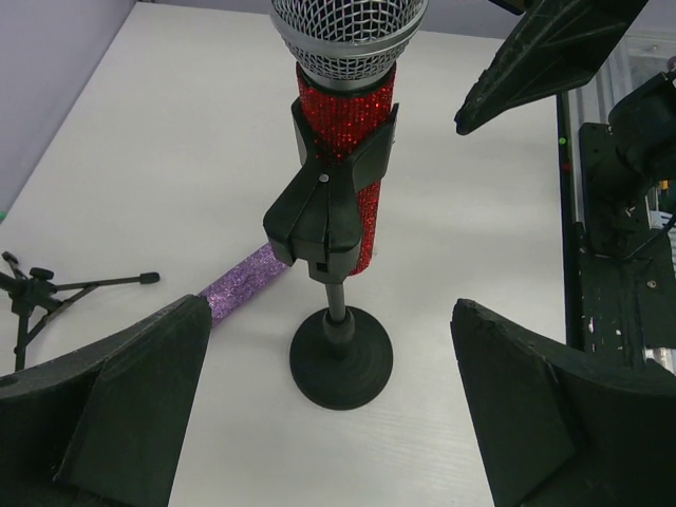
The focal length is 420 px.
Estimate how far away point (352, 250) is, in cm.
15.8
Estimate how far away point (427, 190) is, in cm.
53.1
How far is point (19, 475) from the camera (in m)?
0.062
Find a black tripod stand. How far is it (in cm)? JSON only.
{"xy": [32, 293], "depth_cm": 41.6}
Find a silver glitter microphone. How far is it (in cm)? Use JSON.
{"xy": [345, 42], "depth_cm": 12.3}
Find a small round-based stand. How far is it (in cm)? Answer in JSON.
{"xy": [341, 361], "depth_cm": 43.1}
